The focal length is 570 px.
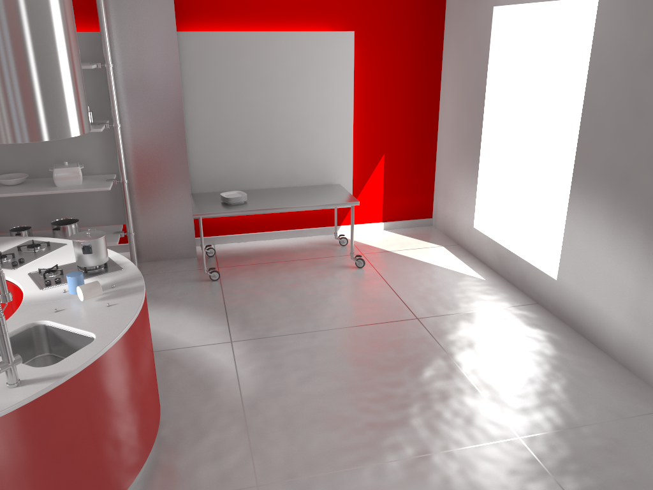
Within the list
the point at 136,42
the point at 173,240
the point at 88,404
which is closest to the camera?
the point at 88,404

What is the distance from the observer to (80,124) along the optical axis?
3112 millimetres

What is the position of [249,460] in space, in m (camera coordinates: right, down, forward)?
(-0.42, 1.17, 3.07)

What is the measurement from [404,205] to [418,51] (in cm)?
172

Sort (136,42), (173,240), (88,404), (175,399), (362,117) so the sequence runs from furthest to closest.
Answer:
(362,117)
(173,240)
(136,42)
(175,399)
(88,404)

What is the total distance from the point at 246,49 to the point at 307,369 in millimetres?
3164

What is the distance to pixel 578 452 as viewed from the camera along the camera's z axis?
312cm

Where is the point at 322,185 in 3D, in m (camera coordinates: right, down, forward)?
(-0.04, -0.63, 5.96)

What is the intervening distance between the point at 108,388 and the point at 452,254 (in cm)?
416

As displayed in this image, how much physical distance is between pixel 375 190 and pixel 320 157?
36.3 inches

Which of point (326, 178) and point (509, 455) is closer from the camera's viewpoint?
point (509, 455)

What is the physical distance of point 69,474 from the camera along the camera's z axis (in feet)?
7.77

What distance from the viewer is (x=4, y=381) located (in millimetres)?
2242

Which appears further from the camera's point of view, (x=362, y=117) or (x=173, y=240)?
(x=362, y=117)

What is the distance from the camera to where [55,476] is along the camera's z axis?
2.31 meters

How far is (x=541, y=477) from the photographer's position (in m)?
2.94

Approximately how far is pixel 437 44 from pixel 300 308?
131 inches

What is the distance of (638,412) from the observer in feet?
11.3

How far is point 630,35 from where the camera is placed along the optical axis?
142 inches

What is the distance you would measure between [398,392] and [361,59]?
373 centimetres

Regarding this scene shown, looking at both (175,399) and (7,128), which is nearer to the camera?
(7,128)

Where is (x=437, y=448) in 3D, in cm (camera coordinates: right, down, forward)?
(62, 113, 315)

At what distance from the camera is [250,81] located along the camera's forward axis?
18.0 feet
